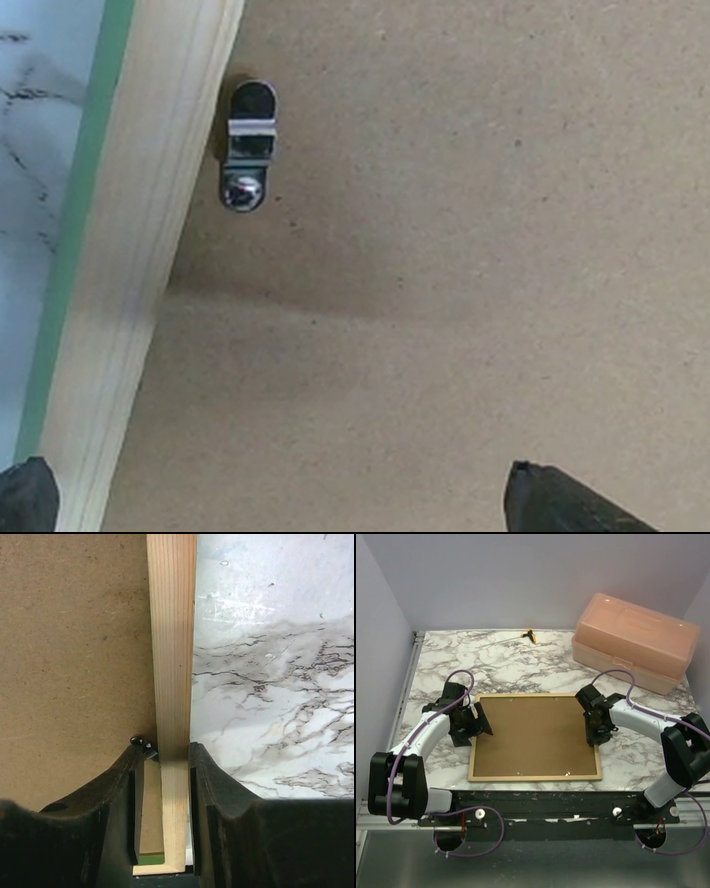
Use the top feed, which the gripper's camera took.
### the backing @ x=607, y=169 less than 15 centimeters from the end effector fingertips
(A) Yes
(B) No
A

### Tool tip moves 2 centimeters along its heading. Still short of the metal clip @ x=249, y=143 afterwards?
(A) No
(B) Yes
B

